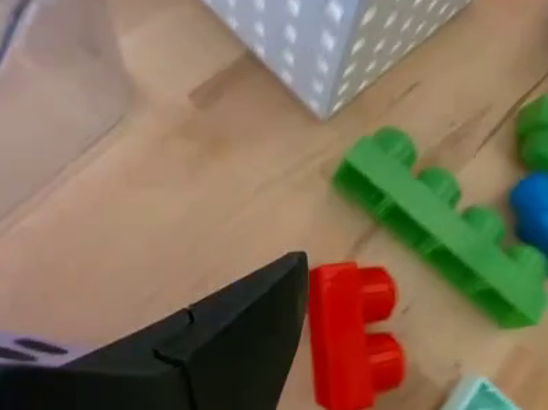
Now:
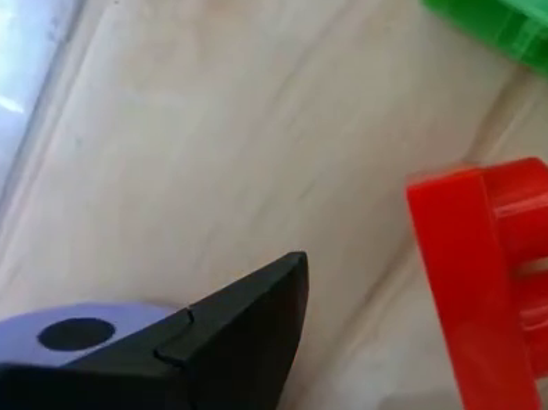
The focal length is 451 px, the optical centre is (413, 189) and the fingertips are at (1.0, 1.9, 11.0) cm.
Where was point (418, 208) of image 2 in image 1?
[324, 279]
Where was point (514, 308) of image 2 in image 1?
[365, 347]
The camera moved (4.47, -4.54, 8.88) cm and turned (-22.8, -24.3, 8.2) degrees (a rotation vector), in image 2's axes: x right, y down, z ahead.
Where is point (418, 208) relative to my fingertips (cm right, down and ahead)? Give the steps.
Match in image 1: (324, 279)
Lens distortion: small
Corrected for the turn = (324, 279) rotated by (22.8, 24.3, -8.2) degrees = (521, 93)
Parallax in y = 93 − 208 = -115 px
Pixels from centre = 93 − 189 = -96 px
Depth = (focal length × move down − pixels from centre × move ahead) / parallax = (451 × (-4.54) − (-96) × 8.88) / (-115) = (-2047.54 − (-852.48)) / (-115) = -1195.06 / (-115) = 10.4 cm
Right of the camera = (x − centre x) × depth / focal length = (418 − 413) × 10.4 / 451 = 0.1 cm
Down from the camera = (y − centre y) × depth / focal length = (208 − 189) × 10.4 / 451 = 0.4 cm
Offset = (right, down, depth) − fingertips = (0.1, 0.4, 10.4) − (1.0, 1.9, 11.0) = (-0.9, -1.5, -0.6) cm
Between the fingers? maybe
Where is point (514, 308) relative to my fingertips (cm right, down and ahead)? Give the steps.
Match in image 1: (365, 347)
Lens distortion: small
Corrected for the turn = (365, 347) rotated by (22.8, 24.3, -8.2) degrees = (571, 154)
Parallax in y = 154 − 308 = -154 px
Pixels from centre = 154 − 189 = -35 px
Depth = (focal length × move down − pixels from centre × move ahead) / parallax = (451 × (-4.54) − (-35) × 8.88) / (-154) = (-2047.54 − (-310.8)) / (-154) = -1736.74 / (-154) = 11.3 cm
Right of the camera = (x − centre x) × depth / focal length = (514 − 413) × 11.3 / 451 = 2.5 cm
Down from the camera = (y − centre y) × depth / focal length = (308 − 189) × 11.3 / 451 = 3.0 cm
Offset = (right, down, depth) − fingertips = (2.5, 3.0, 11.3) − (1.0, 1.9, 11.0) = (1.5, 1.1, 0.3) cm
Between the fingers? maybe
